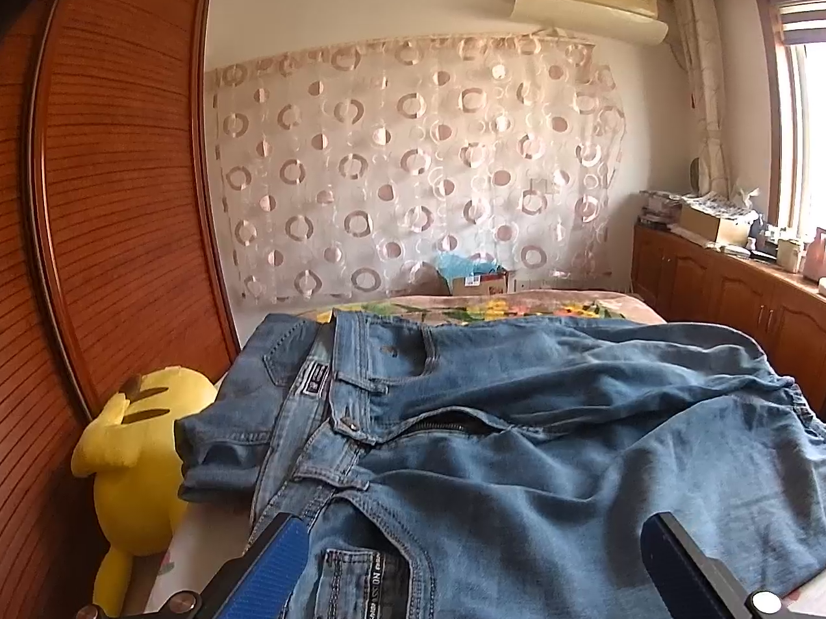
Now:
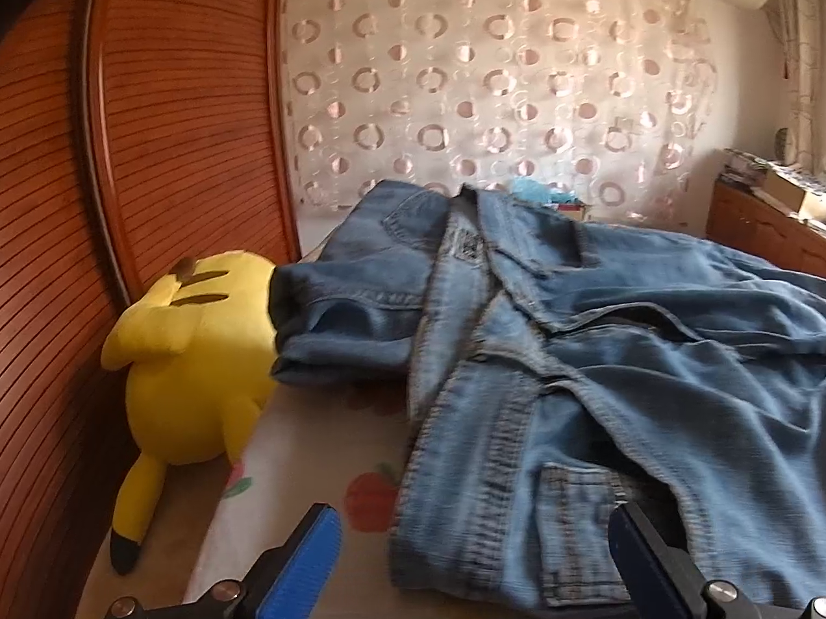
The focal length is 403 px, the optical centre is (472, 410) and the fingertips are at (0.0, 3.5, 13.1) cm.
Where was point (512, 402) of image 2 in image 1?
[307, 510]
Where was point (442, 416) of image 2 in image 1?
[264, 522]
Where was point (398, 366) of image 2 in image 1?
[250, 488]
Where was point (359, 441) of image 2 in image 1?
[239, 536]
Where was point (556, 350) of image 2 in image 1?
[369, 461]
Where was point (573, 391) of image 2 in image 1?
[350, 499]
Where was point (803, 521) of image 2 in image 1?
[557, 583]
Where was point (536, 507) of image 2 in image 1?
[319, 577]
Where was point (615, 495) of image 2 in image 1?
[374, 569]
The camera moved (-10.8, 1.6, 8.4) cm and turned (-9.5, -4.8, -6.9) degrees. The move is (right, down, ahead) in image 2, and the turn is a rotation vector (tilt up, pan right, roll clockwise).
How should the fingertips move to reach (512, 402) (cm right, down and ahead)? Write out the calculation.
Match in image 1: (307, 510)
Lens distortion: too large to triangulate
Depth by eye ≈ 17.8 cm
Right of the camera = (x - centre x) · depth / focal length = (512 - 472) · 17.8 / 403 = 1.8 cm
Down from the camera = (y - centre y) · depth / focal length = (402 - 410) · 17.8 / 403 = -0.4 cm
Offset = (right, down, depth) - fingertips = (1.8, -0.4, 17.8) - (0.0, 3.5, 13.1) = (1.8, -3.9, 4.7) cm
Between the fingers? no
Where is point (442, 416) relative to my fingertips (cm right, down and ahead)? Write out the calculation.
Match in image 1: (264, 522)
Lens distortion: too large to triangulate
Depth by eye ≈ 16.8 cm
Right of the camera = (x - centre x) · depth / focal length = (442 - 472) · 16.8 / 403 = -1.3 cm
Down from the camera = (y - centre y) · depth / focal length = (416 - 410) · 16.8 / 403 = 0.3 cm
Offset = (right, down, depth) - fingertips = (-1.3, 0.3, 16.8) - (0.0, 3.5, 13.1) = (-1.3, -3.2, 3.7) cm
Between the fingers? no
